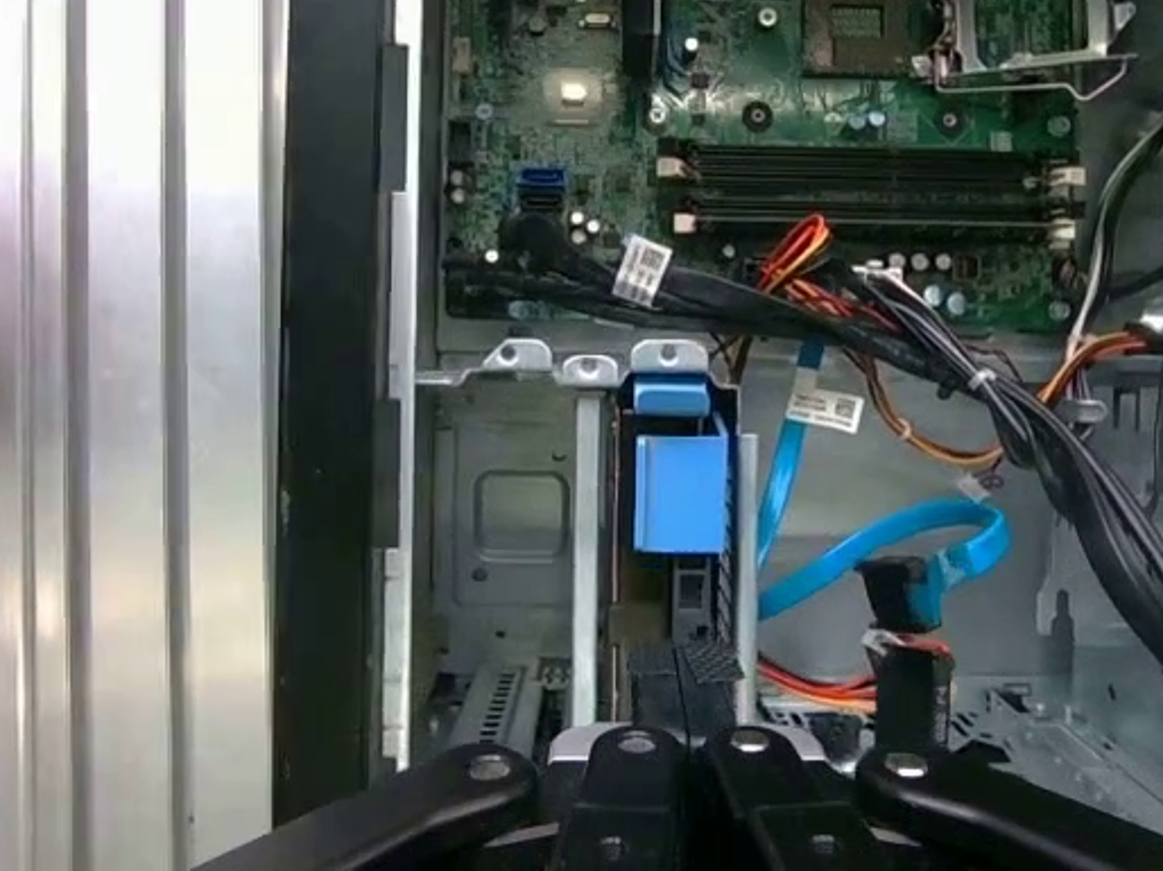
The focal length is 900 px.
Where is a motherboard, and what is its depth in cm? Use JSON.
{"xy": [747, 10], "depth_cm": 34.7}
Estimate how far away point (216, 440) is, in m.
0.359
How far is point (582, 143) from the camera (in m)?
0.345
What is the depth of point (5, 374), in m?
0.357
